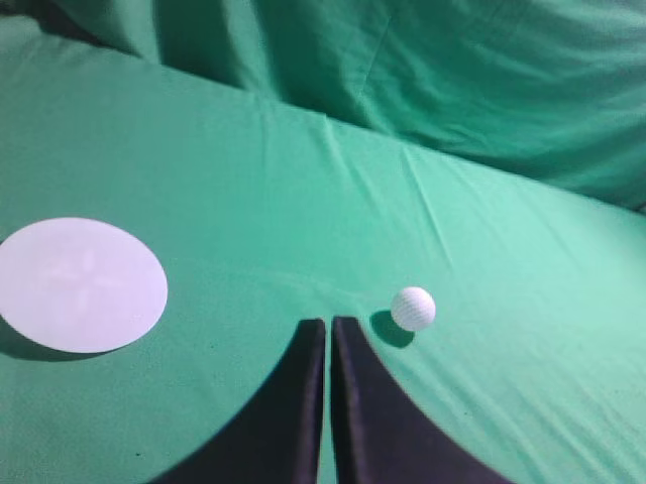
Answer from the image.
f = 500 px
The table near (x=252, y=201) and the round white plate near (x=81, y=284): distance?
Options: 20.1 cm | 9.1 cm | 4.1 cm | 1.9 cm
20.1 cm
depth check: the table near (x=252, y=201) vs the ball near (x=414, y=307), which is farther
Options: the table | the ball
the table
Tell me the distance between the ball near (x=414, y=307) and the surface at (x=10, y=313).
Options: 12.7 cm | 30.2 cm | 46.5 cm | 19.6 cm
30.2 cm
What's the camera's distance to the round white plate near (x=81, y=284)?
Options: 10.6 cm | 19.4 cm | 5.8 cm | 35.5 cm
35.5 cm
Depth comparison between the surface at (x=85, y=241) and the surface at (x=2, y=39): which is farther?
Options: the surface at (x=2, y=39) | the surface at (x=85, y=241)
the surface at (x=2, y=39)
Say which is more distant from the camera: the surface at (x=10, y=313) or the surface at (x=241, y=461).
Options: the surface at (x=241, y=461) | the surface at (x=10, y=313)
the surface at (x=10, y=313)
Find the depth of the surface at (x=271, y=312).
Options: 41.4 cm | 26.7 cm | 17.2 cm
41.4 cm
distance camera the surface at (x=196, y=122)
Options: 58.9 cm | 112.1 cm
58.9 cm
